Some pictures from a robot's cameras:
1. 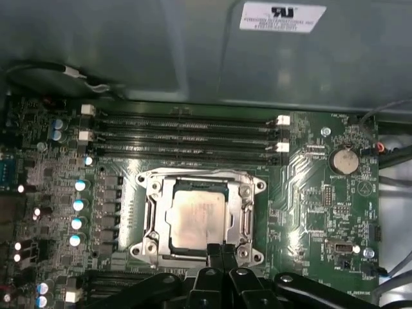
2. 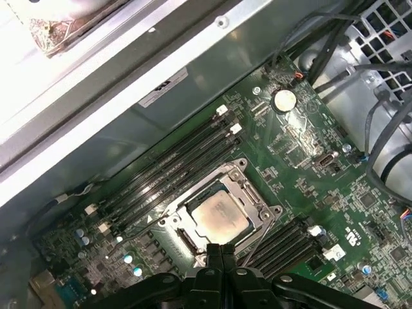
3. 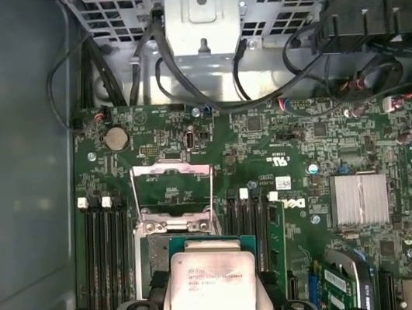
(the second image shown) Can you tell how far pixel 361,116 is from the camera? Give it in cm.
The range from the camera to pixel 361,116 is 25.2 cm.
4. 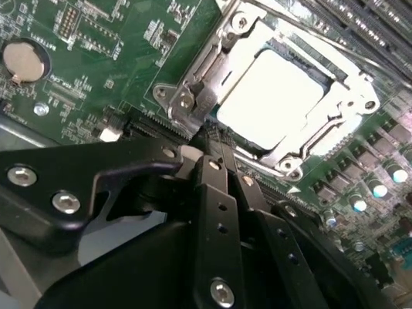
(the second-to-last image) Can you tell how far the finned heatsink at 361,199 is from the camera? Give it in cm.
The camera sees the finned heatsink at 361,199 at a depth of 26.1 cm.
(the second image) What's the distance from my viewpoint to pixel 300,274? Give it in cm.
Seen from the camera, pixel 300,274 lies at a depth of 22.2 cm.
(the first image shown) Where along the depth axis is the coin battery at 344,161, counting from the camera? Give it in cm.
The distance from the camera to the coin battery at 344,161 is 19.9 cm.
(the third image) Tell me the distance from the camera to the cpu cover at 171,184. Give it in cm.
The distance between the lens and the cpu cover at 171,184 is 27.0 cm.
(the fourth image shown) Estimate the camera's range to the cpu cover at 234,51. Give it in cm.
The estimated depth of the cpu cover at 234,51 from the camera is 14.2 cm.
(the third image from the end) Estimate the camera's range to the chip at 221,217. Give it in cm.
The camera sees the chip at 221,217 at a depth of 23.3 cm.
